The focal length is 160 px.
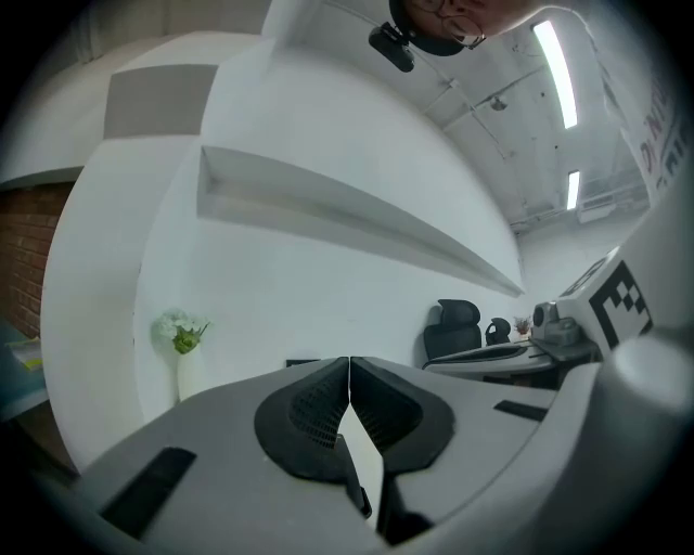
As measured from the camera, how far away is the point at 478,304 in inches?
47.28

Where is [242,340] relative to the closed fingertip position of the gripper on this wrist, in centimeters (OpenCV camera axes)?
(-31.5, 13.5, 30.1)

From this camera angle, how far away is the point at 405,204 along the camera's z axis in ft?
2.016

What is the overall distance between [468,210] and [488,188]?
5.013 feet

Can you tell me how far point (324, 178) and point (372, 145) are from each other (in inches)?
13.49

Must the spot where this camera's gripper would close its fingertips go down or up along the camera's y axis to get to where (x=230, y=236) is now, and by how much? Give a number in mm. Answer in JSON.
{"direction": "up", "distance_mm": 178}

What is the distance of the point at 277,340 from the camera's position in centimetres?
46.2

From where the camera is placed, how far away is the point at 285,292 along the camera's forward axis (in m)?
0.503

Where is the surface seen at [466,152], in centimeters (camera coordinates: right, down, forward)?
(137.6, -144.3, 137.3)

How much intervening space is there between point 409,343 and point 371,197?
0.669 meters

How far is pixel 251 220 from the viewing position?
479 mm

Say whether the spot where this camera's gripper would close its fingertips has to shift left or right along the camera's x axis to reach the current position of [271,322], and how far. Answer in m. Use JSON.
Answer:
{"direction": "left", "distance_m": 0.241}

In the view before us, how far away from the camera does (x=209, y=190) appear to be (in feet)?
1.347

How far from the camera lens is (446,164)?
0.986 m

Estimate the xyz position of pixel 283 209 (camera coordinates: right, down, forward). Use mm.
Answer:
(-229, -239, 539)

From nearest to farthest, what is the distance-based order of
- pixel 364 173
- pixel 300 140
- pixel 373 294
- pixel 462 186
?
pixel 300 140
pixel 364 173
pixel 373 294
pixel 462 186

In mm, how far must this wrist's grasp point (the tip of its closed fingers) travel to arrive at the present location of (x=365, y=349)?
559

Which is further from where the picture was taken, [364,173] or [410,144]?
[410,144]

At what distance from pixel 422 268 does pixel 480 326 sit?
2.972 ft

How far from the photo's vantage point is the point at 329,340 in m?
0.545

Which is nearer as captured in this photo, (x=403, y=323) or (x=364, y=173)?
(x=364, y=173)

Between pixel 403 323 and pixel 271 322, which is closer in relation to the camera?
pixel 271 322

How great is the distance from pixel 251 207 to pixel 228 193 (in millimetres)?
99

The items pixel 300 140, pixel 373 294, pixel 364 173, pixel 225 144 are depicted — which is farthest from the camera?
pixel 373 294

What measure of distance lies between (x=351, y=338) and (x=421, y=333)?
42.3 centimetres

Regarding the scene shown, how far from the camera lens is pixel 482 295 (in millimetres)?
1277

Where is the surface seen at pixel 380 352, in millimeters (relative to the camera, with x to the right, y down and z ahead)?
(135, 321, 643)
